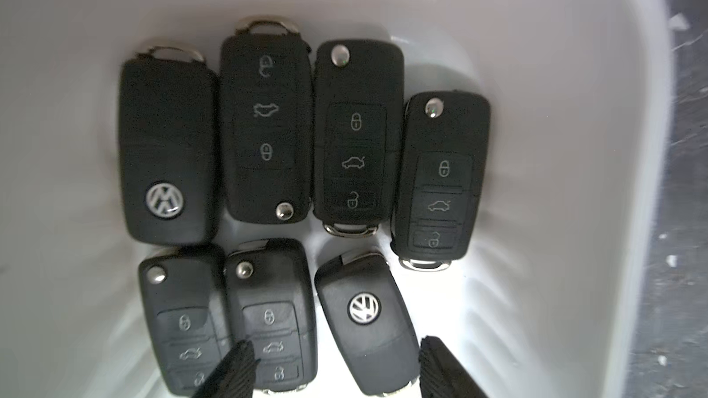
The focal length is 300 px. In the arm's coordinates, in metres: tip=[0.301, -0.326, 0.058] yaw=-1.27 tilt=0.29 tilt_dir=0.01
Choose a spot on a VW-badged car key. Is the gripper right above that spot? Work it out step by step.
VW-badged car key: pixel (365, 328)
Going straight down, the gripper lands at: (332, 312)
Offset right in the image: about 0.014 m
Offset up in the image: about -0.008 m
Image right, in the arm's axes = (cos(yaw), sin(yaw)) = (cos(-1.27), sin(-1.27)) = (0.296, -0.955)
Image up, in the arm's axes = (-sin(yaw), cos(yaw)) = (0.955, 0.296)
Move = offset right * image right + offset up * image up = 0.014 * (0.296, -0.955) + (-0.008) * (0.955, 0.296) = (-0.003, -0.016) m
Target = tip + move = (0.301, -0.326) + (-0.003, -0.016) = (0.298, -0.342) m
Distance to move = sqrt((-0.003)^2 + (-0.016)^2) = 0.016 m
Lined up (within 0.02 m)? 0.016 < 0.02, so yes
